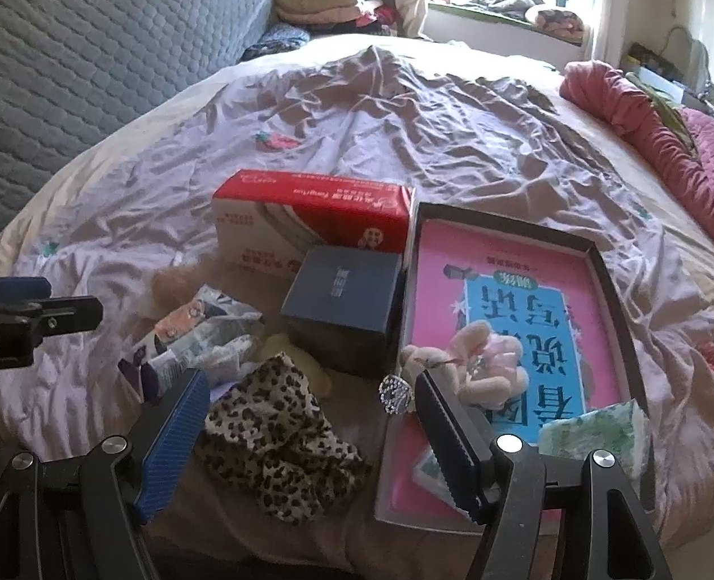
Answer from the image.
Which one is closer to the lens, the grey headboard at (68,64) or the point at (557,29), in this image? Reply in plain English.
The nearer one is the grey headboard at (68,64).

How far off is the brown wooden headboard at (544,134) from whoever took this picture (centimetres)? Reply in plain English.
I can't spot any brown wooden headboard.

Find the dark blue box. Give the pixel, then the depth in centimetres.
(344,302), 23.7 cm

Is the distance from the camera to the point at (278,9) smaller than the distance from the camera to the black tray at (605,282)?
No

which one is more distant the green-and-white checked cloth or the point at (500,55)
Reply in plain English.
This image doesn't seem to have a green-and-white checked cloth in it.

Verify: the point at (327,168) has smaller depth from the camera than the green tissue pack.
No

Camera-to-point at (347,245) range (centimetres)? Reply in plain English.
Roughly 27.9 cm from the viewpoint.

